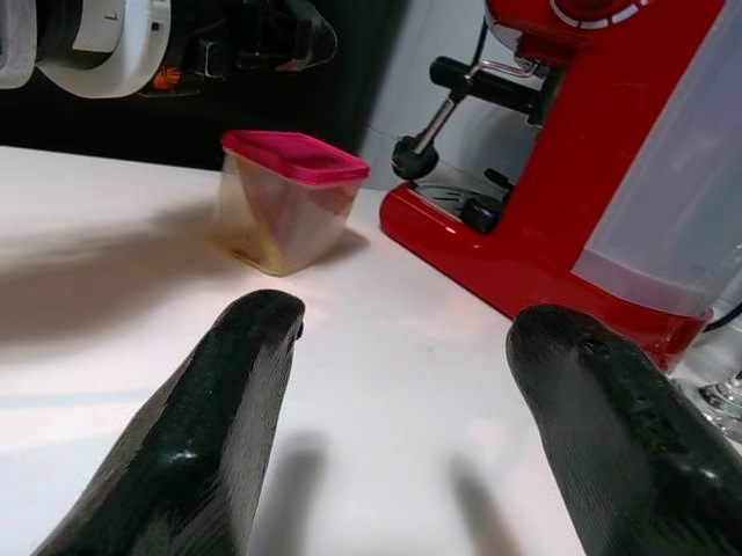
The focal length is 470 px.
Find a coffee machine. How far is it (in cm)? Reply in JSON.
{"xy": [617, 226], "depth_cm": 29.7}
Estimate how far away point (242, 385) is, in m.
0.065
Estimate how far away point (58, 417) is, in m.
0.149
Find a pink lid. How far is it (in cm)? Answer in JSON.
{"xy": [315, 165], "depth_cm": 27.7}
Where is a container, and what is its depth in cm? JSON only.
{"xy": [290, 185], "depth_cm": 25.1}
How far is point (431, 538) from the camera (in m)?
0.156
